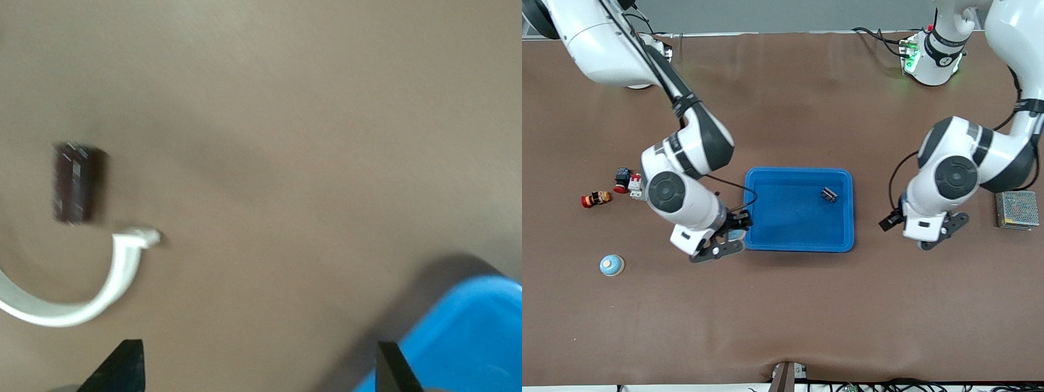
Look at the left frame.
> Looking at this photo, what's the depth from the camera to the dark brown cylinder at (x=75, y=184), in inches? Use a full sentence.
The camera sees the dark brown cylinder at (x=75, y=184) at a depth of 12.1 inches.
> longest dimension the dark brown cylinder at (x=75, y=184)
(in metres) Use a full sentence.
The true length of the dark brown cylinder at (x=75, y=184), not its pixel size, is 0.063 metres.
